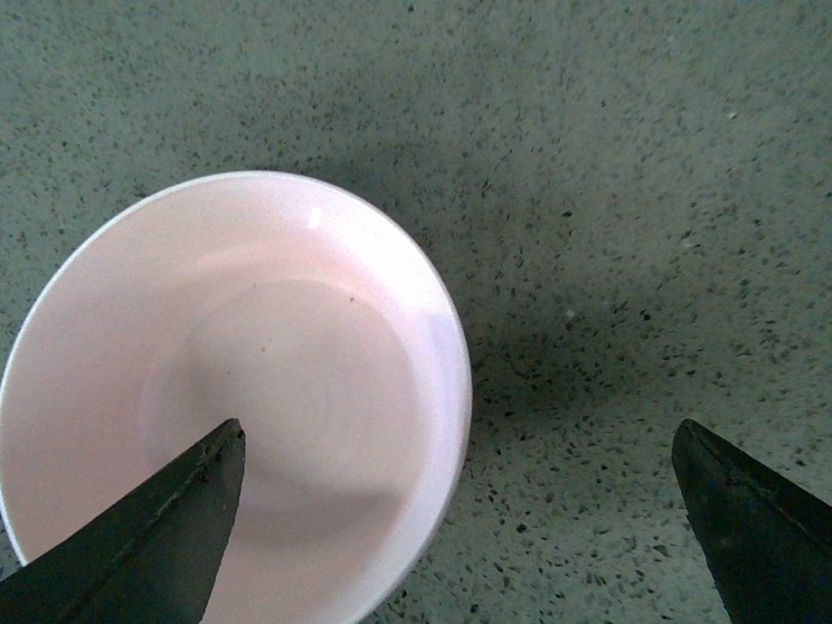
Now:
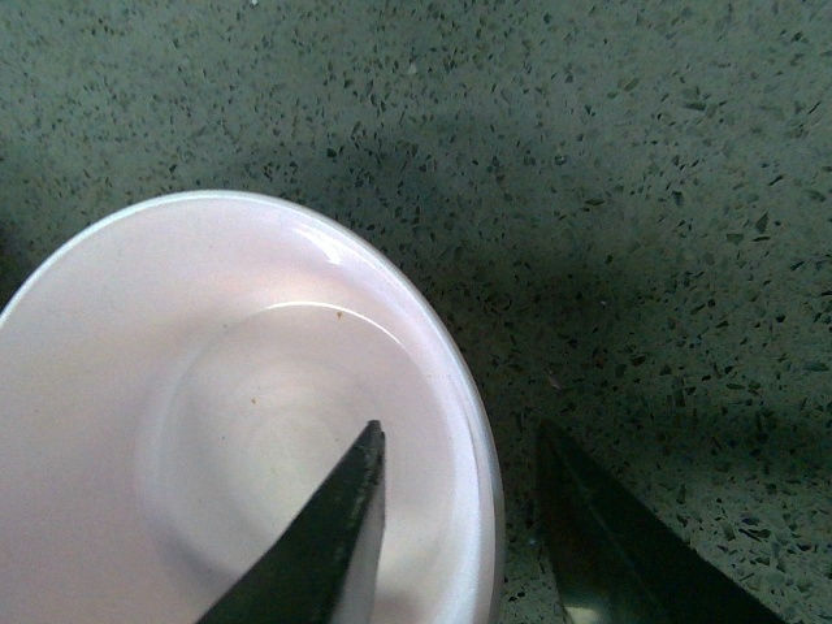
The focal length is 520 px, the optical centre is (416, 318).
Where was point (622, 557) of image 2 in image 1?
on the gripper
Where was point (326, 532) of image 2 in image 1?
on the gripper
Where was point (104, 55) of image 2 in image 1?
out of view
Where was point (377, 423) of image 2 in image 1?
on the gripper
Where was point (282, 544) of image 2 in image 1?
on the gripper
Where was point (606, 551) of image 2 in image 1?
on the gripper
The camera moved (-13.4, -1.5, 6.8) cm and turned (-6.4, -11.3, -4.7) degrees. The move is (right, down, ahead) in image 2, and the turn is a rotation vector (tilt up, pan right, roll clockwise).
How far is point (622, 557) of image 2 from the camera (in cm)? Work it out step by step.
In image 1: it moves with the camera, so can't triangulate
Depth ≈ 6.5 cm
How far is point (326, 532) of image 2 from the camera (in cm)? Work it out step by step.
In image 1: it moves with the camera, so can't triangulate
Depth ≈ 6.9 cm
